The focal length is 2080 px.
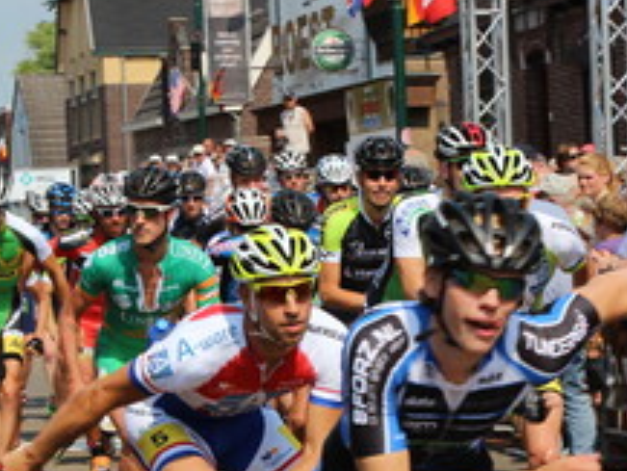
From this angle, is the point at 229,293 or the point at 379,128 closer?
the point at 229,293

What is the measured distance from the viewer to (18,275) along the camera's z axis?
15.1m

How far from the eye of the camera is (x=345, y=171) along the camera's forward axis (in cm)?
1497

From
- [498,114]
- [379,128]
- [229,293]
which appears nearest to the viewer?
[229,293]

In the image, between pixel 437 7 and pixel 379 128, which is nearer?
pixel 437 7

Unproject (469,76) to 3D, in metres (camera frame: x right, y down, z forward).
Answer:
(2.21, -2.25, 29.61)

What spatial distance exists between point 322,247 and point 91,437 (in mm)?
4074

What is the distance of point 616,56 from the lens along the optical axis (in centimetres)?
3154

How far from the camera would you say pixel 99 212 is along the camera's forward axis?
1517cm

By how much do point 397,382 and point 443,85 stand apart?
47314 millimetres

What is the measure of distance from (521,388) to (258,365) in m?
1.79

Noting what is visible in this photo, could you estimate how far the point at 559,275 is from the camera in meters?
9.99

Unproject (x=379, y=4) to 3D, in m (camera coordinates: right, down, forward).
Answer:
(1.71, -5.91, 53.70)

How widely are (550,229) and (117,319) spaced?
3250 millimetres

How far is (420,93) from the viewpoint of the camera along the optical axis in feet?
172

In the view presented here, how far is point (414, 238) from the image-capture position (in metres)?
9.02

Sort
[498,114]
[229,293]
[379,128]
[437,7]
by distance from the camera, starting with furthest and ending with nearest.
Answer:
[379,128], [437,7], [498,114], [229,293]

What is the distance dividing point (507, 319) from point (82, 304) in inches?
260

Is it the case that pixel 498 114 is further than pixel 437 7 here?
No

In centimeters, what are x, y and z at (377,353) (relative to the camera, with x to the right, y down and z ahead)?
(16, 29, 519)

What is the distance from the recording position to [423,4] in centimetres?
4420

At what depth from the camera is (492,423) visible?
5435 millimetres

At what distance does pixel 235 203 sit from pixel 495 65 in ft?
71.8
